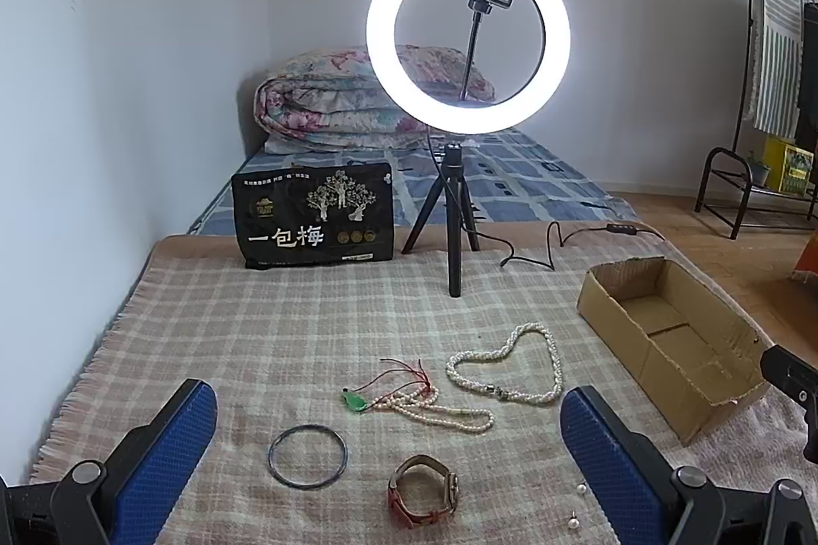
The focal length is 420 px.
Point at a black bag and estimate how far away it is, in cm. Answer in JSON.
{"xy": [291, 214], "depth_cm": 59.6}
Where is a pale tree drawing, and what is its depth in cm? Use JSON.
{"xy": [358, 196], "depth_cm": 60.1}
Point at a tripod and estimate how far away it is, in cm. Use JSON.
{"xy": [452, 175], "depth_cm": 55.7}
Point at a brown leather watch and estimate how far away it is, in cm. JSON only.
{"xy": [396, 503], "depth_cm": 28.8}
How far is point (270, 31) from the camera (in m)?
1.471
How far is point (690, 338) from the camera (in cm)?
44.6
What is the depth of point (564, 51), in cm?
44.6
